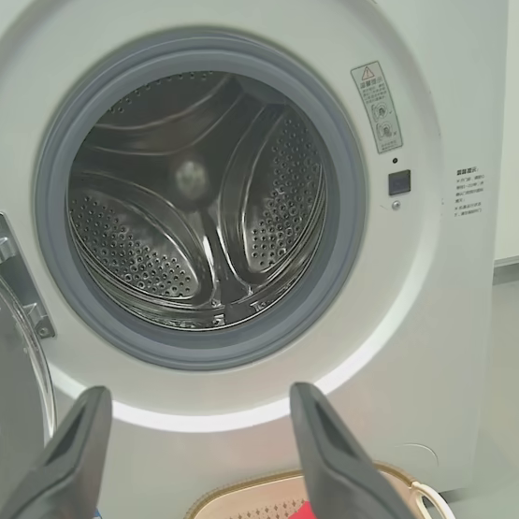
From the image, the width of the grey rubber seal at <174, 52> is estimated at 0.298 m.
